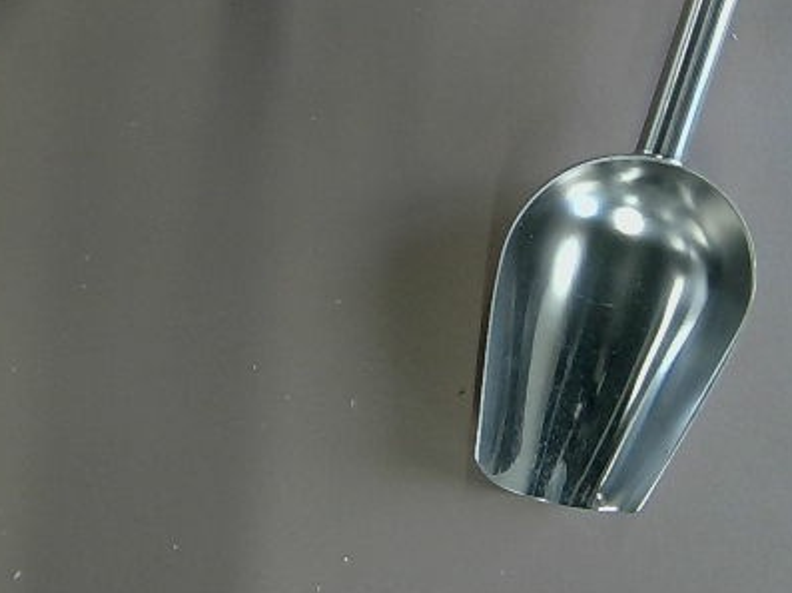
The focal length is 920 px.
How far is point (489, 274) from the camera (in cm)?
38.9
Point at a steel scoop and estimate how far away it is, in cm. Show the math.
Position in the image: (621, 296)
Opposite edges: (564, 171), (753, 266)
Size in pixels = sqrt((753 - 564)^2 + (266 - 171)^2) = 212 px
Actual size: about 8.0 cm
Depth = focal length * actual size / size in pixels = 920 * 8.0 / 212 = 34.7 cm
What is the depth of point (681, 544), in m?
0.385
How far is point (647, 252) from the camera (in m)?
0.364
